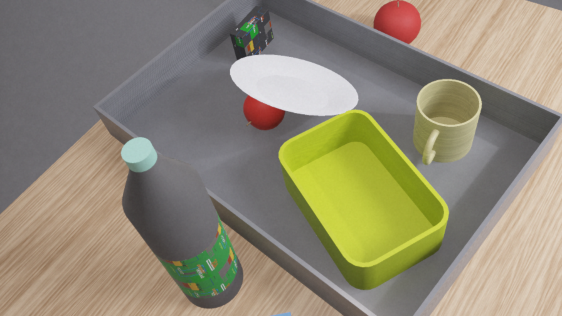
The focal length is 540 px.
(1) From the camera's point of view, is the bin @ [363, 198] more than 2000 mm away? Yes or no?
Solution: no
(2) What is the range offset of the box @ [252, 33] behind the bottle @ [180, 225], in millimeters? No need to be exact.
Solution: roughly 404 mm
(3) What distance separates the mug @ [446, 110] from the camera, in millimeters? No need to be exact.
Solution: roughly 854 mm
